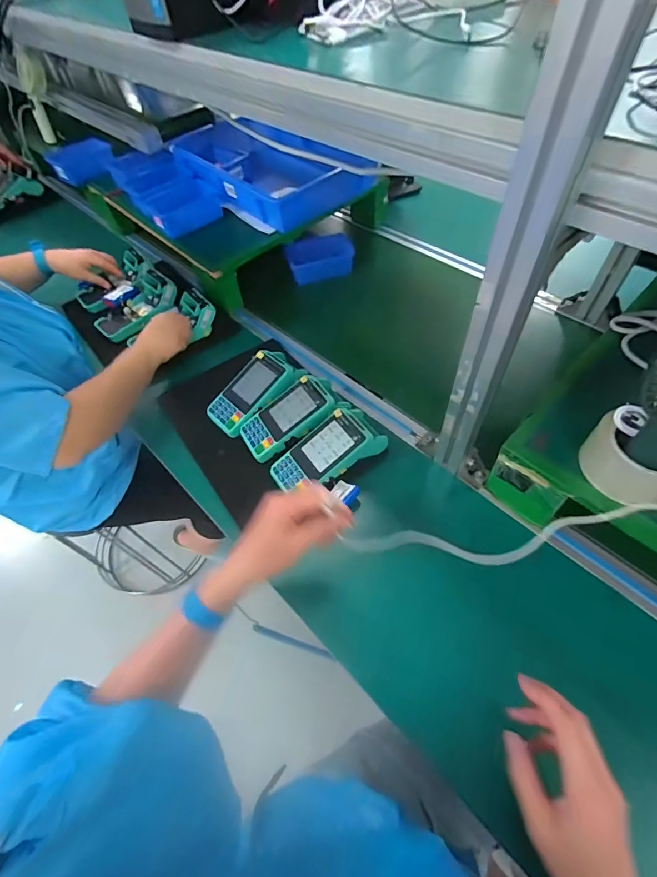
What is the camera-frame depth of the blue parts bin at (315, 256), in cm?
88.8
